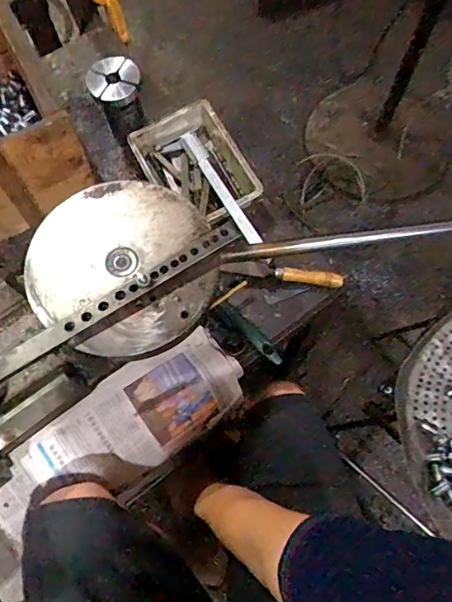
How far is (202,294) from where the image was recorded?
1.517ft

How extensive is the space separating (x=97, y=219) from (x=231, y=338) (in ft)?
0.69

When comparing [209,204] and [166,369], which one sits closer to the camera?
[166,369]

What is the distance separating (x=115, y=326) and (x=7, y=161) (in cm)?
24.0

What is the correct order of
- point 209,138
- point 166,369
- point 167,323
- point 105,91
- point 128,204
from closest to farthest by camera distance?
1. point 167,323
2. point 128,204
3. point 166,369
4. point 105,91
5. point 209,138

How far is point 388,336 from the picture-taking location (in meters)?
0.65

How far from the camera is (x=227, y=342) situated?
1.909 feet

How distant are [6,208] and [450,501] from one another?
2.118ft

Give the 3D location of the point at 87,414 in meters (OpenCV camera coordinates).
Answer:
(-0.154, 0.126, 0.530)

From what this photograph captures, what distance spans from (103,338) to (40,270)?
9.9cm

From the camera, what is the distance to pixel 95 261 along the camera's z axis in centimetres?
47.5

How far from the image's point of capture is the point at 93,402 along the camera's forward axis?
1.747ft

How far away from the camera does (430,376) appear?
630 mm

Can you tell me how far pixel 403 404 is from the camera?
2.031 feet

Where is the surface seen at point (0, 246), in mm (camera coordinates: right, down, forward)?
(-313, -75, 659)

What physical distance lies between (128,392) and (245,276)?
0.661ft

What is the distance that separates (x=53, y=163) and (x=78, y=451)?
33.8 cm

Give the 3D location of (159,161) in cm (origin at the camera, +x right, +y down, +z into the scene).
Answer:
(-9.4, -19.8, 67.3)

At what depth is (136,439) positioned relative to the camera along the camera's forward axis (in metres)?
0.55

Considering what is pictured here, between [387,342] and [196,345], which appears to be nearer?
[196,345]

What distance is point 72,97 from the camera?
0.73 metres

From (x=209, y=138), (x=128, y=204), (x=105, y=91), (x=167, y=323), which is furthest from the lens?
(x=209, y=138)

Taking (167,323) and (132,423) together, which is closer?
(167,323)
